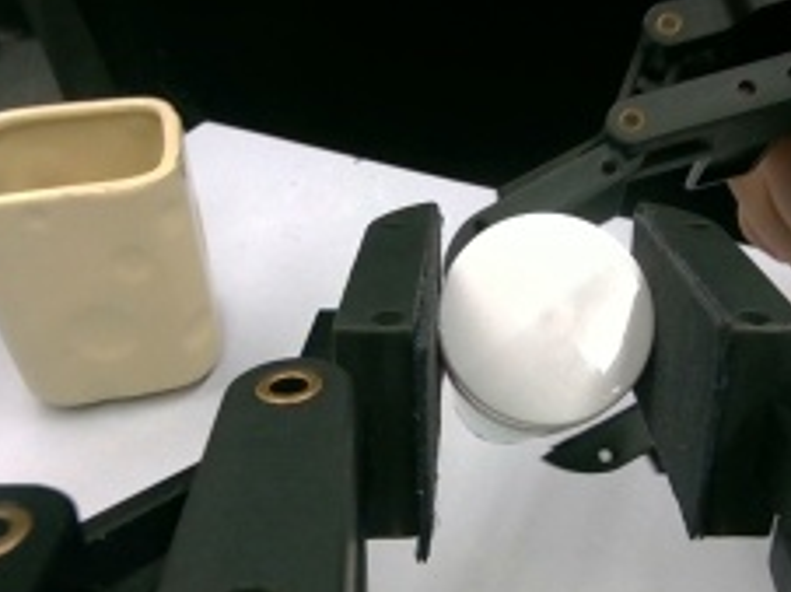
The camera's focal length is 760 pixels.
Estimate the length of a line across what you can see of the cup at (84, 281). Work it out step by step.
Physical size ≈ 12.6 cm
Edges: (51, 108), (108, 400)
Size in pixels = √((108 − 51)² + (400 − 108)²) = 298 px
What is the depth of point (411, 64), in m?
0.91
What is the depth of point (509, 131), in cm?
88.5
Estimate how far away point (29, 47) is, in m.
2.32
